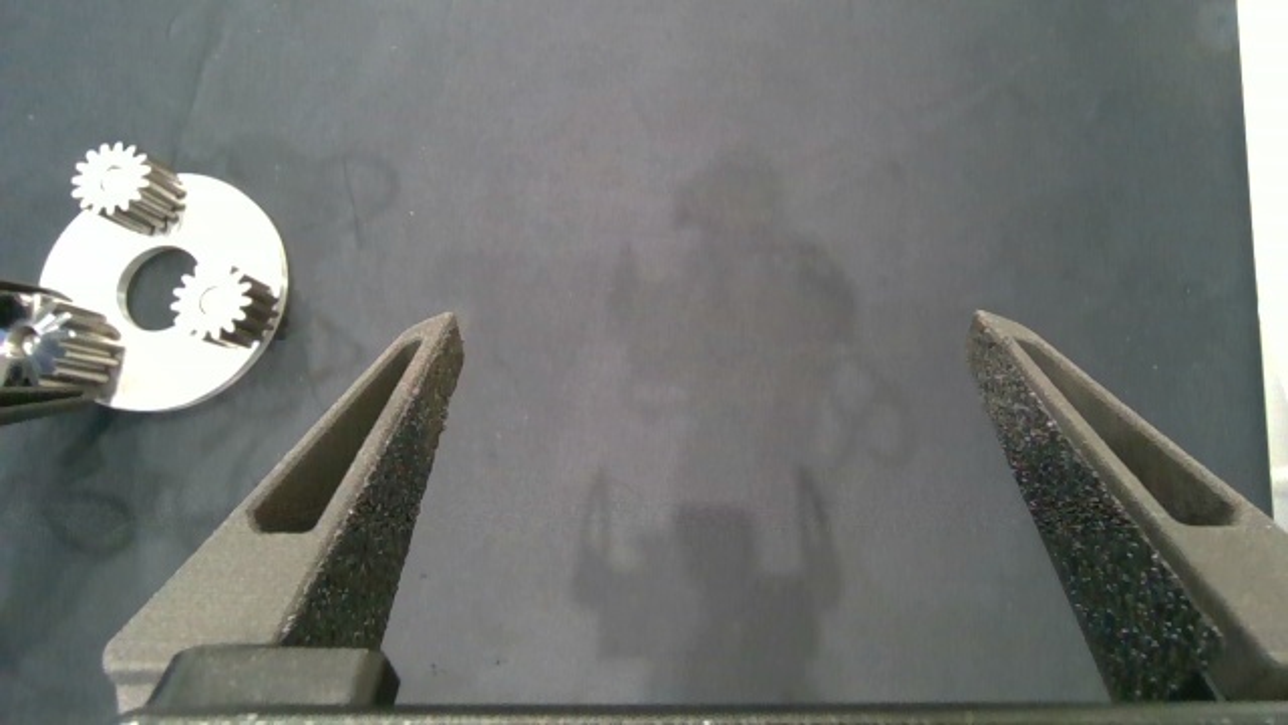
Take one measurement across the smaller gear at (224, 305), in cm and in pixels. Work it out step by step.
Actual size ≈ 4.0 cm
Opposite edges: (215, 341), (236, 267)
Apparent size = √((236 - 215)² + (341 - 267)²) = 77 px
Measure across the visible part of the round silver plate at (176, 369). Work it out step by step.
Actual size ≈ 10.1 cm
Opposite edges: (111, 322), (279, 238)
Apparent size = √((279 - 111)² + (322 - 238)²) = 188 px
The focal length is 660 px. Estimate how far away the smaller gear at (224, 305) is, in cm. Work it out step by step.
Distance = focal length × actual size / apparent size = 660 × 4.0 / 77 = 34.3 cm
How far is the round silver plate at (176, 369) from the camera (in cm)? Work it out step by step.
Distance = focal length × actual size / apparent size = 660 × 10.1 / 188 = 35.5 cm
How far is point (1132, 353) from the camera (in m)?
0.346
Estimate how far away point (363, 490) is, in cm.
8.4
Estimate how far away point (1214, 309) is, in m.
0.349
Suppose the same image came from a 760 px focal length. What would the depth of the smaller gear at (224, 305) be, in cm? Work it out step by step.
Distance = focal length × actual size / apparent size = 760 × 4.0 / 77 = 39.5 cm
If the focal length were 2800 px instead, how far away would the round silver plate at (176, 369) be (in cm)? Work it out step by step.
Distance = focal length × actual size / apparent size = 2800 × 10.1 / 188 = 150.4 cm
